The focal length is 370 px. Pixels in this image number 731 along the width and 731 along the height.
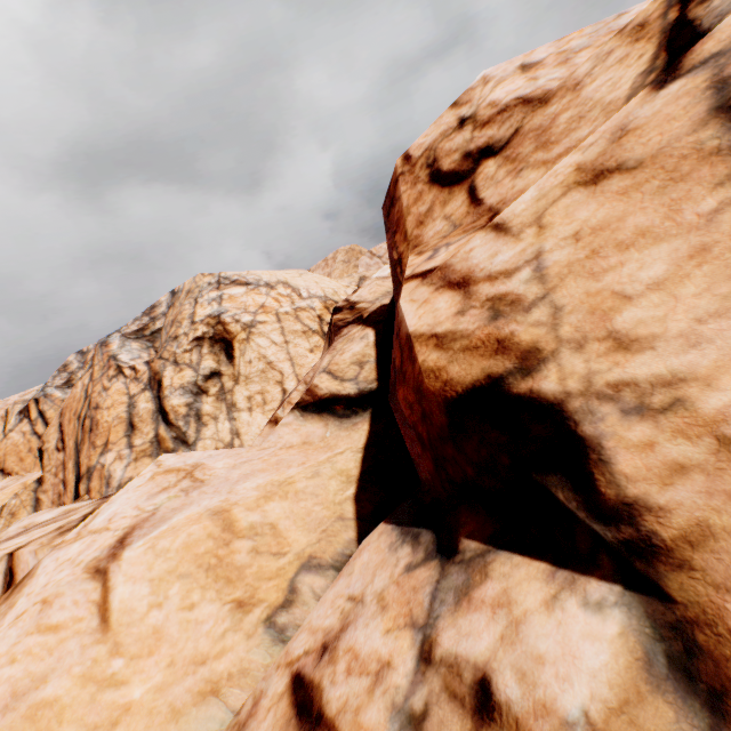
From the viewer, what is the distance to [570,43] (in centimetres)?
492

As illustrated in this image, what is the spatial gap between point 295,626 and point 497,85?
752cm

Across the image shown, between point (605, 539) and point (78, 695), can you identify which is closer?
point (605, 539)

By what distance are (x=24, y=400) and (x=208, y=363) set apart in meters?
25.9

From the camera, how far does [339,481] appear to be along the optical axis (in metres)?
5.36

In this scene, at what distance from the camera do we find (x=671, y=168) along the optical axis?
227cm

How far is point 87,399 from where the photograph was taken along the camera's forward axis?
797 inches

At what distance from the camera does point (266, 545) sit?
4645mm

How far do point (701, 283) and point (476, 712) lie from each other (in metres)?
2.45

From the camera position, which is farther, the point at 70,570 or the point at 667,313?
the point at 70,570

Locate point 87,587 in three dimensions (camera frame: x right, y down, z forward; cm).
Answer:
(-320, 255, 420)

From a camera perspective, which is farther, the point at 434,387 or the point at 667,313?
the point at 434,387

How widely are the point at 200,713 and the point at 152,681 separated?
24.1 inches

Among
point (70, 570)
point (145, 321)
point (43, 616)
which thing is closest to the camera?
point (43, 616)

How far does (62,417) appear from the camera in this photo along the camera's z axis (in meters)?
22.5

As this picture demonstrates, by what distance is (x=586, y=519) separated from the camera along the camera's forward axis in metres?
1.96

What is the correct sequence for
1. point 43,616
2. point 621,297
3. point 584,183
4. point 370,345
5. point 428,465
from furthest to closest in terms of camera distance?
point 370,345, point 43,616, point 428,465, point 584,183, point 621,297

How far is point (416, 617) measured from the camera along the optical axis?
2.40m

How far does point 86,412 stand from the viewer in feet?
63.8

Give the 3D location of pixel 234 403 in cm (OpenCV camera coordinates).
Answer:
(-599, 175, 1675)

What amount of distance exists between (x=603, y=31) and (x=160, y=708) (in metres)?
9.15

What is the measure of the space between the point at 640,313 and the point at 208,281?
68.8ft

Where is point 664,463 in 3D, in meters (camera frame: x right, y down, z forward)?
(1.51, 0.49, 1.84)
